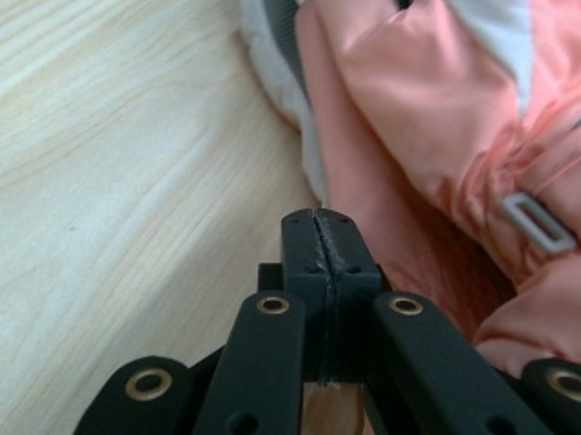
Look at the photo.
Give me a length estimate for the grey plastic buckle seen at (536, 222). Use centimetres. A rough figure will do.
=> 2 centimetres or so.
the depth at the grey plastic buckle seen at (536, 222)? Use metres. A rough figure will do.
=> Approximately 0.10 metres.
